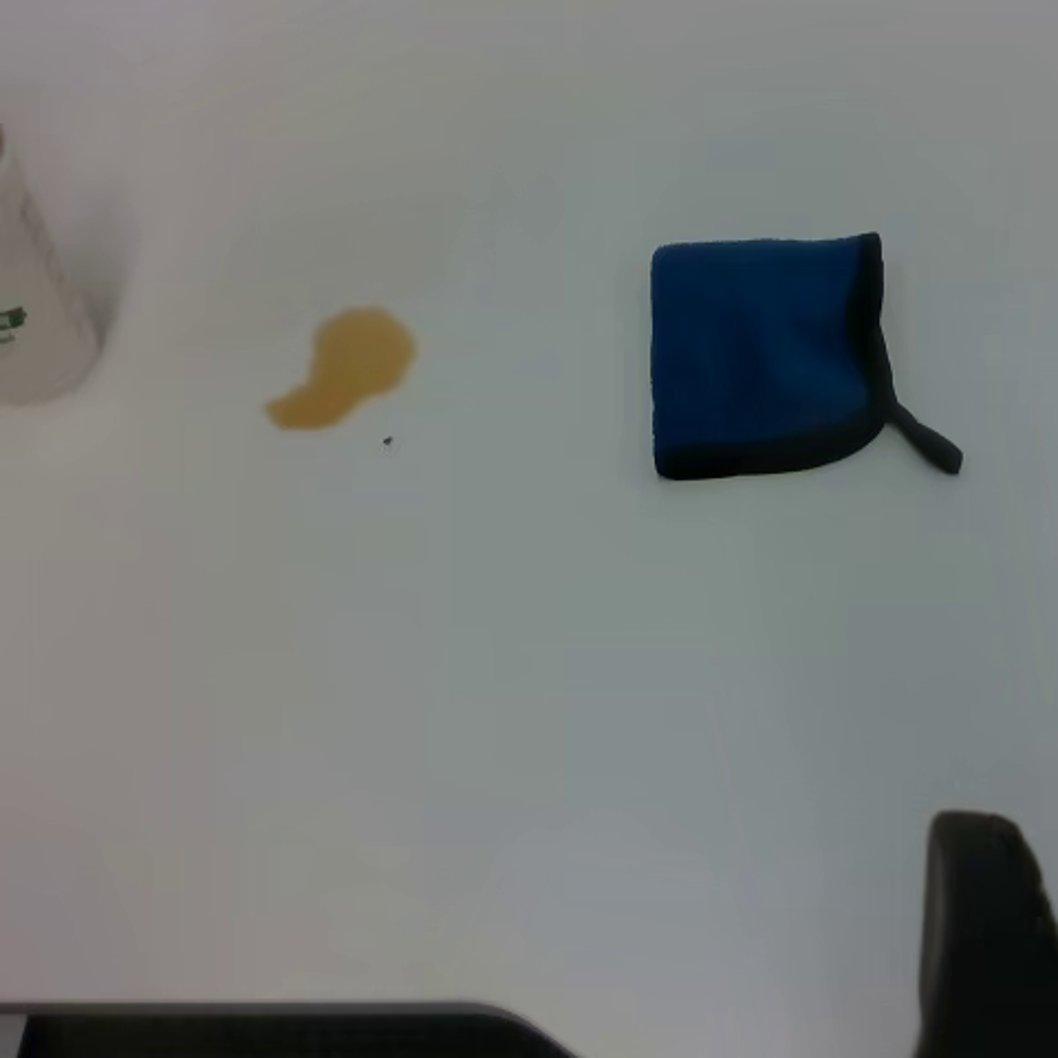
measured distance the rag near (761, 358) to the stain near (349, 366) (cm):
19.0
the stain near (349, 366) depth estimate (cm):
61.9
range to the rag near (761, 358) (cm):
59.5
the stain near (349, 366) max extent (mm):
75
